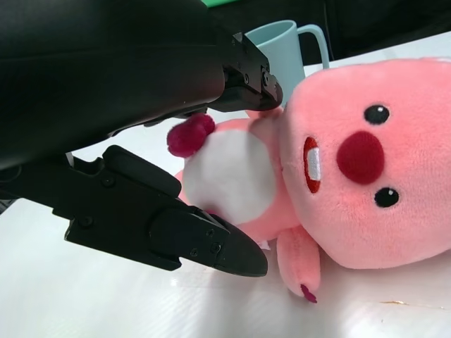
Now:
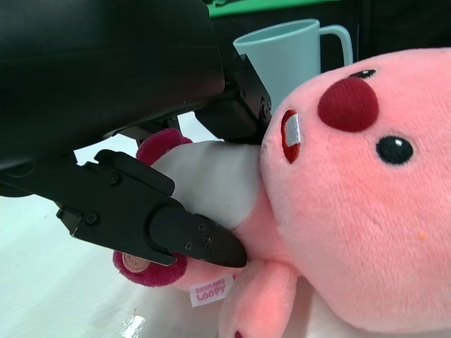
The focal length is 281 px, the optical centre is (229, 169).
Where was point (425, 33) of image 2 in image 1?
[390, 12]
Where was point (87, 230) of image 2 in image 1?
on the gripper
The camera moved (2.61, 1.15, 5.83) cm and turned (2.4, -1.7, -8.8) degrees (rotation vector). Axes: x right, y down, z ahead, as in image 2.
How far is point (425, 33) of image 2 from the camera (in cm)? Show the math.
Match in image 1: (390, 12)
Lens distortion: small
Corrected for the turn = (390, 12) rotated by (-2.4, 1.7, 8.8) degrees = (419, 51)
Parallax in y = 51 - 33 = 18 px
Pixels from centre = 51 - 169 = -118 px
Depth = (focal length · move down - pixels from centre · move ahead) / parallax = (281 · 1.15 - (-118) · 5.83) / 18 = (323.15 - (-687.94)) / 18 = 1011.09 / 18 = 56.2 cm
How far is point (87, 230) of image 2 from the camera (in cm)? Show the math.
Match in image 1: it moves with the camera, so can't triangulate
Estimated depth ≈ 7.8 cm
